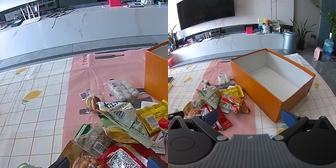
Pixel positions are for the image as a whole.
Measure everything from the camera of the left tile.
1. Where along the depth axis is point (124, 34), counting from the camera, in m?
approx. 1.806 m
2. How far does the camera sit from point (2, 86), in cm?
approx. 61.6 cm
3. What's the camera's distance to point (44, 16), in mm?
approx. 1813 mm
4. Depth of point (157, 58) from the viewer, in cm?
approx. 37.5 cm
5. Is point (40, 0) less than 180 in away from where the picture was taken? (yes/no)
yes
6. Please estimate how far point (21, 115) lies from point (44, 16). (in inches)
approx. 61.8 in
